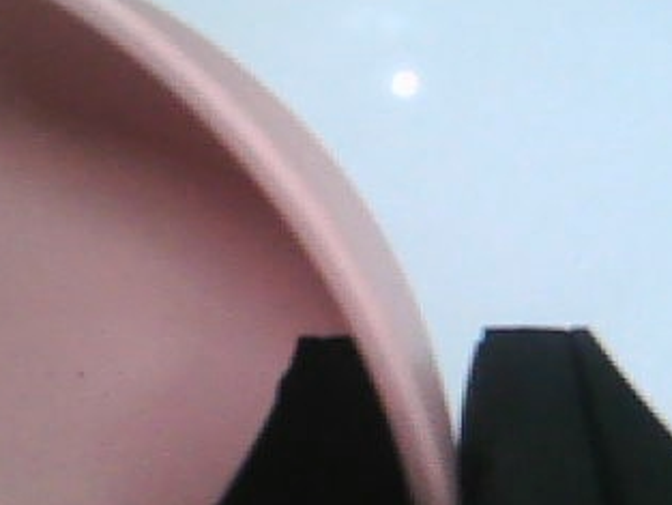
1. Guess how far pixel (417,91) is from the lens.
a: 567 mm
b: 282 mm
a: 567 mm
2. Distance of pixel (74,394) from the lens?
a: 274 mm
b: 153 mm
b: 153 mm
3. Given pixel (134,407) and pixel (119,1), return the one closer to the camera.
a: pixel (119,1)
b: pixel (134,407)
a: pixel (119,1)
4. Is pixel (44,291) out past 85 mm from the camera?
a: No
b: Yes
b: Yes
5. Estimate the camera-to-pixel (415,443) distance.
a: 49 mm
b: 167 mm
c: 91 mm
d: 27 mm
c: 91 mm
